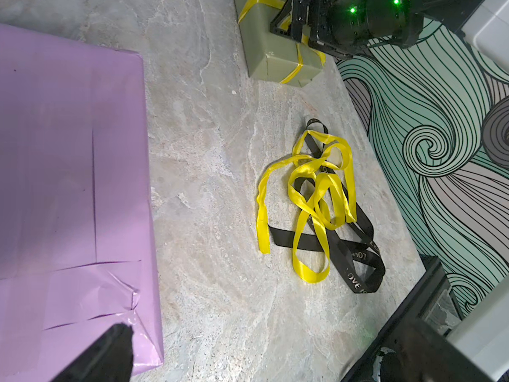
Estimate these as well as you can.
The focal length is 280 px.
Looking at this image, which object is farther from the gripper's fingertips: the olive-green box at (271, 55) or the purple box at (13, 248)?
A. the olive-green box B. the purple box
A.
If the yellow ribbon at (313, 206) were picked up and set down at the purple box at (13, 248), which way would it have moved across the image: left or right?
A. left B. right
A.
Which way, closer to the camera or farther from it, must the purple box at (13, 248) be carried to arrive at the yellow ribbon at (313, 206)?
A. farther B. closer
A.
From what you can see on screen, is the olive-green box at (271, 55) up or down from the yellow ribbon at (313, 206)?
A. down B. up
B.
